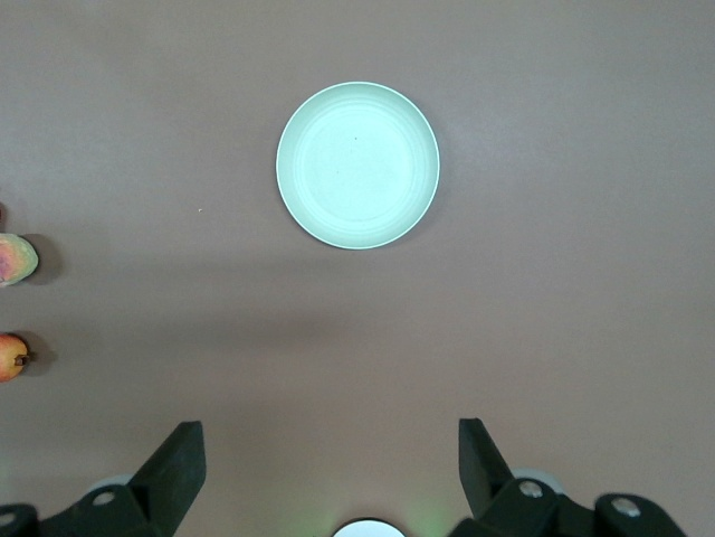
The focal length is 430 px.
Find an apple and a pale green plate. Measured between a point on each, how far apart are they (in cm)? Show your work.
Apple: at (13, 349), depth ≈ 64.6 cm
Pale green plate: at (359, 153), depth ≈ 60.9 cm
Offset across the image ≈ 59.3 cm
Depth offset = 64.6 - 60.9 = 3.7 cm
Straight-line distance = sqrt(offset across the image^2 + depth offset^2) = sqrt(59.3^2 + 3.7^2) = 59.4 cm
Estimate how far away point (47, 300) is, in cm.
66.9
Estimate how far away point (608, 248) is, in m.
0.622
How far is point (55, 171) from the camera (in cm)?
63.4
